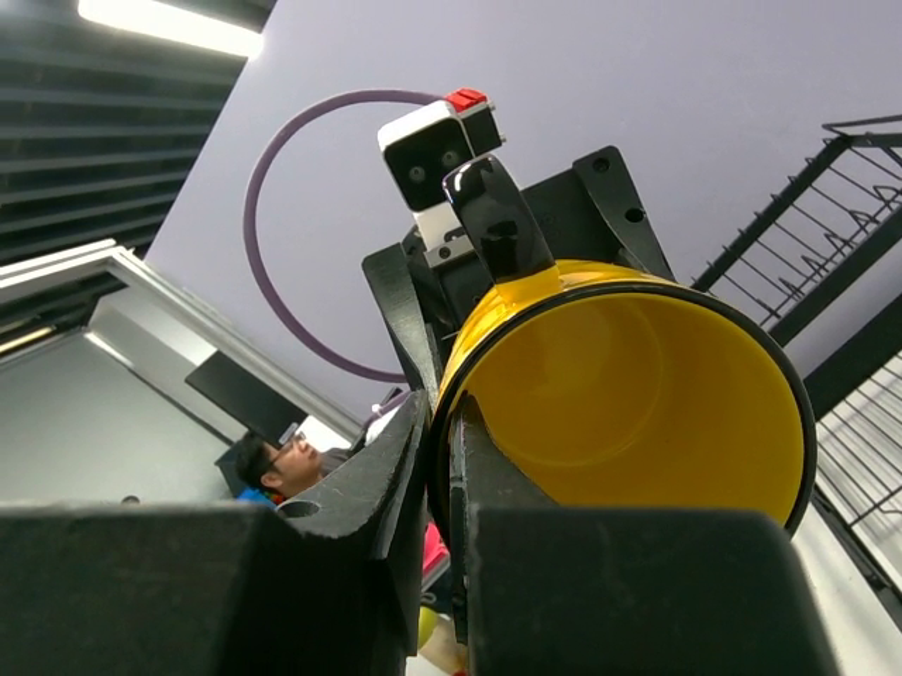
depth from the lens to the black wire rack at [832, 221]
0.571 m

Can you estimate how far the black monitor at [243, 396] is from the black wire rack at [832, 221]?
0.903 m

